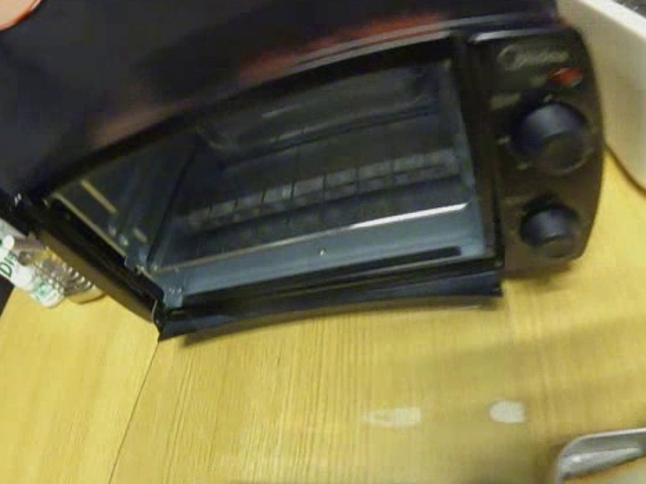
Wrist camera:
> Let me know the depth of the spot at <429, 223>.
~30.1 centimetres.
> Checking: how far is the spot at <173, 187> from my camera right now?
~39.9 centimetres.
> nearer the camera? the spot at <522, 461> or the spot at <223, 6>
The spot at <522, 461>.
